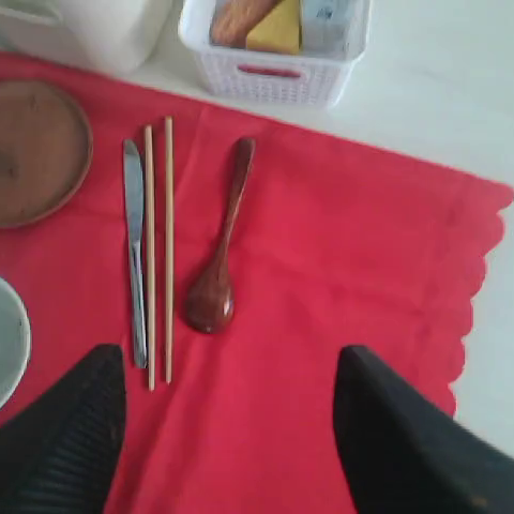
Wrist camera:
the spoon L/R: left
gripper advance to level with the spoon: 0.282 metres
